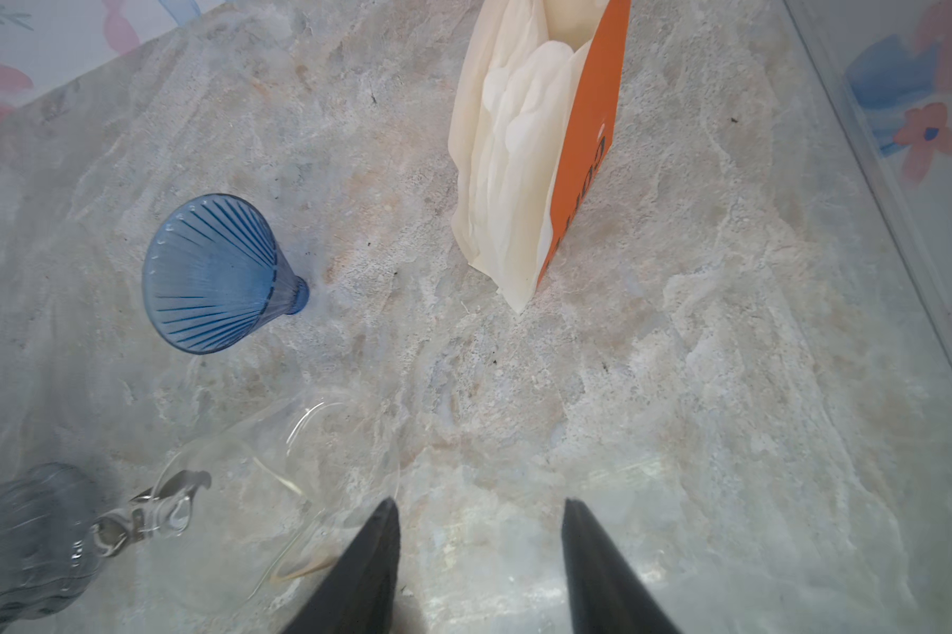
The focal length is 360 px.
How deep is the blue cone dripper at <220, 282> relative to the fingertips, in the gripper's pointing direction? A rough figure will do.
18 cm
Estimate the left/right move needed to align the gripper with the blue cone dripper at <220, 282>. A rough figure will do.
Left by 18 cm
